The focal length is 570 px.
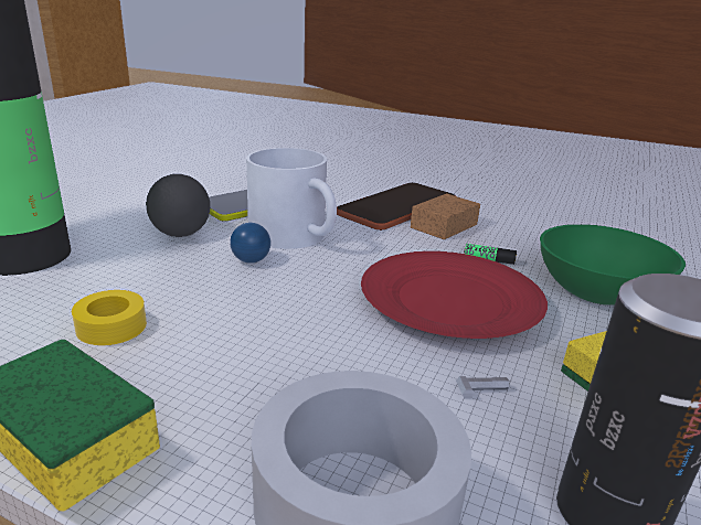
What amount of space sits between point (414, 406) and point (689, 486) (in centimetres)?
12.9

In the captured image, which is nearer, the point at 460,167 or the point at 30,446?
the point at 30,446

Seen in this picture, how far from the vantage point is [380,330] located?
464 millimetres

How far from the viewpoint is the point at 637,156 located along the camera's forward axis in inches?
39.94

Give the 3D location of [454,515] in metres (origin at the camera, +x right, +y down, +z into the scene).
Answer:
(0.047, 0.116, 0.262)

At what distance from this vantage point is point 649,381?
24.5 centimetres

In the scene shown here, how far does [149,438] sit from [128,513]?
0.141ft

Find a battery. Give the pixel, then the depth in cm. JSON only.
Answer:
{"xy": [491, 253], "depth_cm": 58.8}

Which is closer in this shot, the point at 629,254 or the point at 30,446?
the point at 30,446

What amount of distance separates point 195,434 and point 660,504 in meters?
0.248

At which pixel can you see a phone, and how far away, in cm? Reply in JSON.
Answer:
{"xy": [388, 205], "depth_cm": 70.8}

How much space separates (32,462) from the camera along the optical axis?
0.283 metres

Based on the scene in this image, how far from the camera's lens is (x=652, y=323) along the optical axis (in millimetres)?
238

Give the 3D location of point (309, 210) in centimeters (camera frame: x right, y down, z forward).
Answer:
(-4.2, -5.4, 58.9)

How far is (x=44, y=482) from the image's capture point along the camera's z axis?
28.2 centimetres

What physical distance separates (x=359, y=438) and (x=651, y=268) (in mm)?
359

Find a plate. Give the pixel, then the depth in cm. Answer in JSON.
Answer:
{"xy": [454, 295], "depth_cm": 51.7}

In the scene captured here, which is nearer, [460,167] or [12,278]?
[12,278]

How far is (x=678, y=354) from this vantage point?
235 millimetres

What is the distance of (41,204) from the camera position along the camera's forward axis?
0.508m
